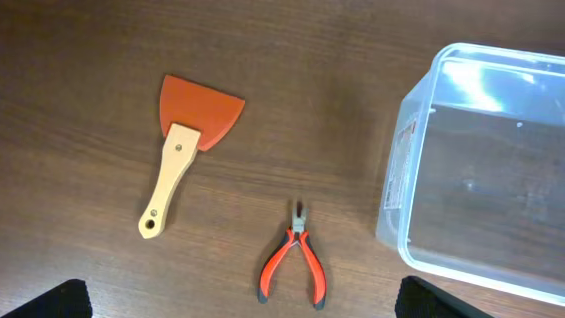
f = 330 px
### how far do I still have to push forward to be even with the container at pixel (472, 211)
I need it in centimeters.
Roughly 22.2 centimeters.

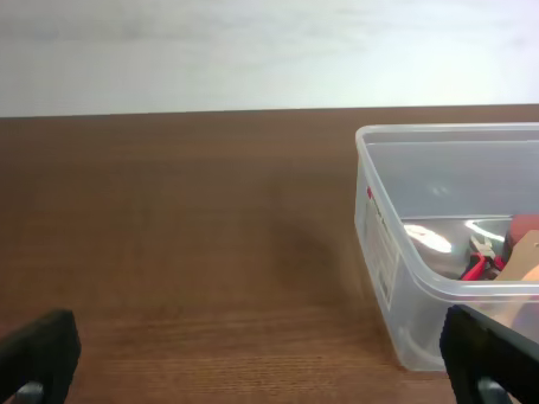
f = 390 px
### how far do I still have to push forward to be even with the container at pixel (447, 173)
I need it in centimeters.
Roughly 25.8 centimeters.

